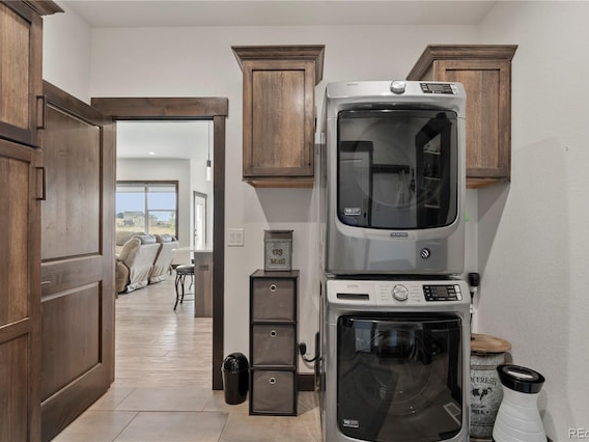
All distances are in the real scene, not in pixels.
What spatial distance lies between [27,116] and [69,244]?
0.98 meters

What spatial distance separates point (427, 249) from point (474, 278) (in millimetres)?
1002

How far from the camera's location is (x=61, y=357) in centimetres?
205

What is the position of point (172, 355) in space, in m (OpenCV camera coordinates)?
(-1.12, 1.24, 3.19)

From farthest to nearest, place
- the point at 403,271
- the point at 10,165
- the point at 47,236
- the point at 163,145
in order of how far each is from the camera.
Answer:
1. the point at 163,145
2. the point at 47,236
3. the point at 403,271
4. the point at 10,165

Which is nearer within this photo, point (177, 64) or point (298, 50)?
point (298, 50)

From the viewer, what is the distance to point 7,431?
52.3 inches

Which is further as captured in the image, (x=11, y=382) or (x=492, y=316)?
(x=492, y=316)

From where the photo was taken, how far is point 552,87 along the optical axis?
168 cm

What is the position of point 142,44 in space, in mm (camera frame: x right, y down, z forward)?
(-1131, -1319, 2575)

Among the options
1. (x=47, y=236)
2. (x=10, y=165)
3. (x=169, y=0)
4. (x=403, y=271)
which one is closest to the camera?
(x=10, y=165)

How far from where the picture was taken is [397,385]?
156cm

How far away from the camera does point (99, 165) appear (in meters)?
2.40

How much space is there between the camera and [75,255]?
217 cm

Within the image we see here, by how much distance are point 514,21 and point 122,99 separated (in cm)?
266

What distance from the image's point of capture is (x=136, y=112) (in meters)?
2.54

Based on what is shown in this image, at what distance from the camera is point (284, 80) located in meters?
2.05

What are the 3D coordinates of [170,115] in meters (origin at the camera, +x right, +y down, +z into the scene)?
(-0.91, -0.78, 2.55)

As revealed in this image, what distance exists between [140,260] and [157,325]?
7.79 ft

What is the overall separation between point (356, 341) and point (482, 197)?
4.76ft

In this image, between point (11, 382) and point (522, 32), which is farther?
point (522, 32)

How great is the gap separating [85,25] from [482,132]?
2.82m

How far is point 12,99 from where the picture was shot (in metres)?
1.32
